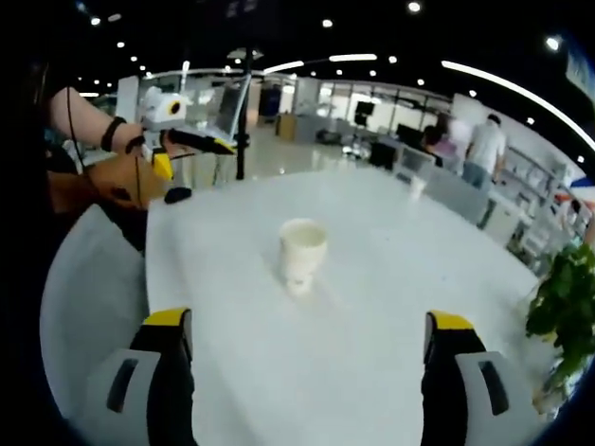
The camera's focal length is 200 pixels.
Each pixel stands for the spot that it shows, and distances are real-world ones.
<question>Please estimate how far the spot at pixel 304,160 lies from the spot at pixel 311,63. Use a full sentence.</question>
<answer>The real-world distance between the spot at pixel 304,160 and the spot at pixel 311,63 is approximately 10.6 feet.</answer>
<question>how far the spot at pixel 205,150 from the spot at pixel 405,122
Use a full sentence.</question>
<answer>From the spot at pixel 205,150 to the spot at pixel 405,122 it is 18.7 feet.</answer>
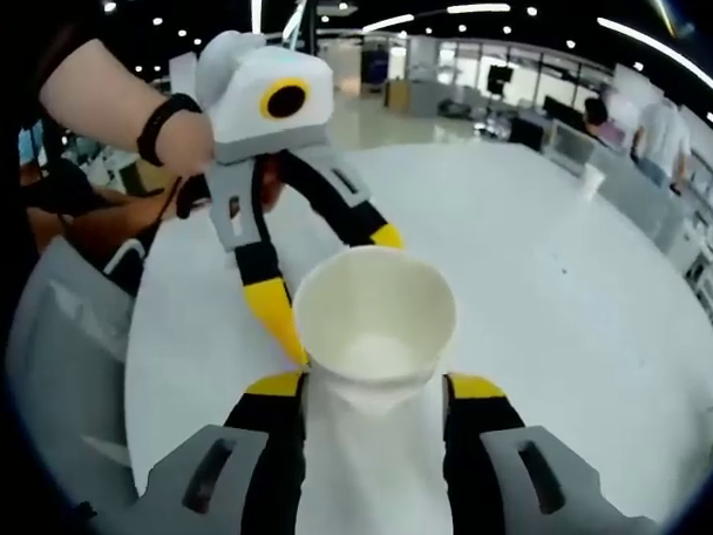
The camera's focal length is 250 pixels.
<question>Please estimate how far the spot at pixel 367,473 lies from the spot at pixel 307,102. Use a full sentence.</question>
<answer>The real-world distance between the spot at pixel 367,473 and the spot at pixel 307,102 is approximately 0.8 feet.</answer>
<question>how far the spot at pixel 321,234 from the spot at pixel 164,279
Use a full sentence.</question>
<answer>From the spot at pixel 321,234 to the spot at pixel 164,279 it is 0.8 feet.</answer>
